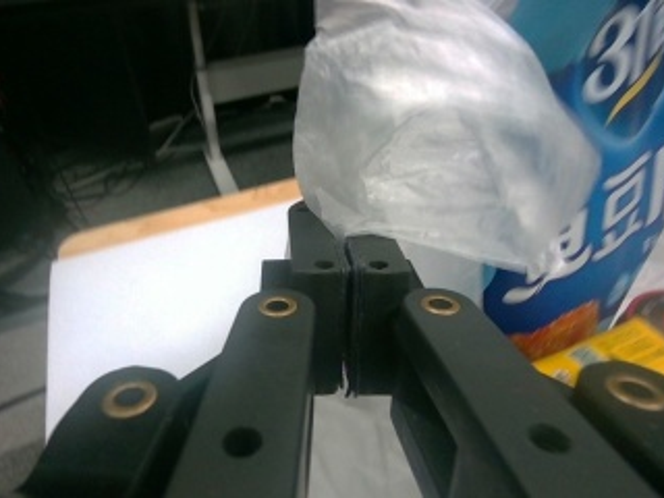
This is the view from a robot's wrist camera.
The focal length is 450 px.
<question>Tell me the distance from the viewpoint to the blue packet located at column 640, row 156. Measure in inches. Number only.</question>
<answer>6.5</answer>
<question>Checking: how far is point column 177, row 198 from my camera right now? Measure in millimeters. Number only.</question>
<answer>1610</answer>
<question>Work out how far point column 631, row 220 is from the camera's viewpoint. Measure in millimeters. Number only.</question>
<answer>180</answer>
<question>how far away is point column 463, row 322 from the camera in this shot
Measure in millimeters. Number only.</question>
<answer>74</answer>
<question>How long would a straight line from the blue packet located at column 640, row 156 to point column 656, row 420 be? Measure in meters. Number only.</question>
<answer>0.138</answer>
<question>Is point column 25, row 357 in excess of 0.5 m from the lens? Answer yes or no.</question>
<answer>Yes.</answer>
